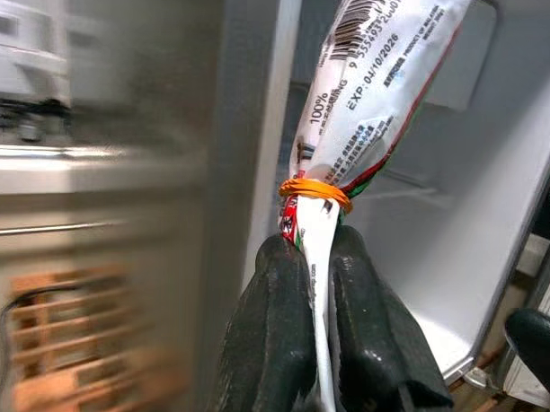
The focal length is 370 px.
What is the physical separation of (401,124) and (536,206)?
1.327 feet

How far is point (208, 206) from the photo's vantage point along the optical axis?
0.156 m

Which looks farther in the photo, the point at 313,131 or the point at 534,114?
the point at 534,114

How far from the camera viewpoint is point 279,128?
160 millimetres

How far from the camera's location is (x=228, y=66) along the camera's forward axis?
0.136 m

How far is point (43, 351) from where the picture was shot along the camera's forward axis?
1.347ft

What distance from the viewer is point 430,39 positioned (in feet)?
0.280

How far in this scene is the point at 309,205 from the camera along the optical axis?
0.275ft

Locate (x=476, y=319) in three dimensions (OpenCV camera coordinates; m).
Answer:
(0.253, 0.143, 0.454)

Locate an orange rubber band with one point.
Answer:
(315, 190)

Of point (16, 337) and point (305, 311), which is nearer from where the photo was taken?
point (305, 311)

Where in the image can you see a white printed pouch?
(376,91)

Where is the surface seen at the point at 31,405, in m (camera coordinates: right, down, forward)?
(-0.233, 0.191, 0.351)

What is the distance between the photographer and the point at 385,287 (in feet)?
0.229

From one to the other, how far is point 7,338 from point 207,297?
0.396 metres

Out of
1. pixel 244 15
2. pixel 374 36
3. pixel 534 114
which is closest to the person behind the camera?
pixel 374 36

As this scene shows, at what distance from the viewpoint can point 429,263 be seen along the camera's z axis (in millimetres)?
484

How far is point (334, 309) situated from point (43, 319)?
0.489 meters
